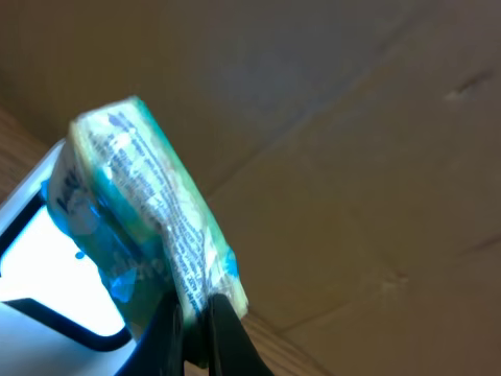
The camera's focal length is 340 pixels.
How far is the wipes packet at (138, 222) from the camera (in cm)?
8.8
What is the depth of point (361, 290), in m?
0.261
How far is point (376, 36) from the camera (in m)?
0.175
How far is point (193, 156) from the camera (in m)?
0.245
